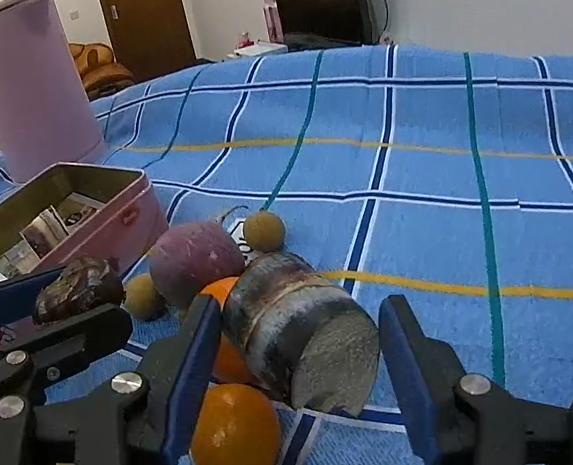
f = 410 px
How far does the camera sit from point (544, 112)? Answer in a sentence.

From where the picture was taken, point (544, 112) is about 30.2 cm away.

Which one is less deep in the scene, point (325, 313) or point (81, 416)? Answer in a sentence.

Between point (325, 313) and point (81, 416), the one that comes first in depth is point (81, 416).

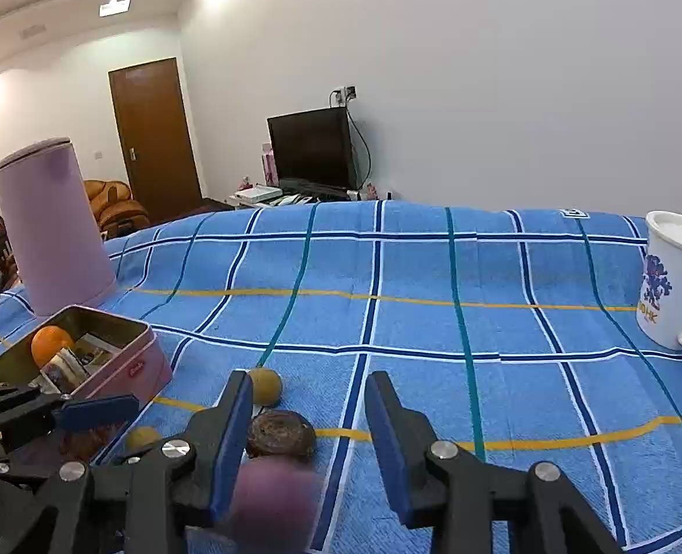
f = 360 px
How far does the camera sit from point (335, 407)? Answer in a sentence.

From where the picture was taken, point (335, 407) is about 21.4 cm away.

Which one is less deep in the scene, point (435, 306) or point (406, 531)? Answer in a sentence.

Between point (435, 306) and point (406, 531), the one that comes first in depth is point (406, 531).

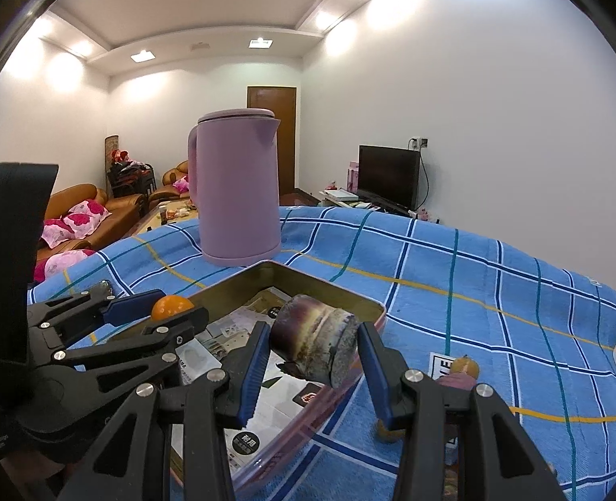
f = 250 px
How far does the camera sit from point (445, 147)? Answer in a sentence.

From where the picture was taken, point (445, 147) is about 142.2 cm away.

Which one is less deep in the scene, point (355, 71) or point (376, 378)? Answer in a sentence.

Between point (355, 71) and point (376, 378), the one that comes first in depth is point (376, 378).

